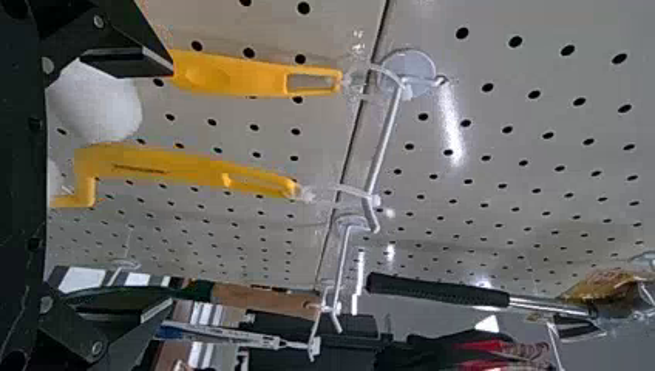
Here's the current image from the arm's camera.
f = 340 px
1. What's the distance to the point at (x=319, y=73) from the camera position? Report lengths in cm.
18
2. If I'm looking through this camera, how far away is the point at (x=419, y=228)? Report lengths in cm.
35
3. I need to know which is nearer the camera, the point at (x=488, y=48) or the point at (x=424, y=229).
point at (x=488, y=48)
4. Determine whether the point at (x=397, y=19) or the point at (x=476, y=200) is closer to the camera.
point at (x=397, y=19)
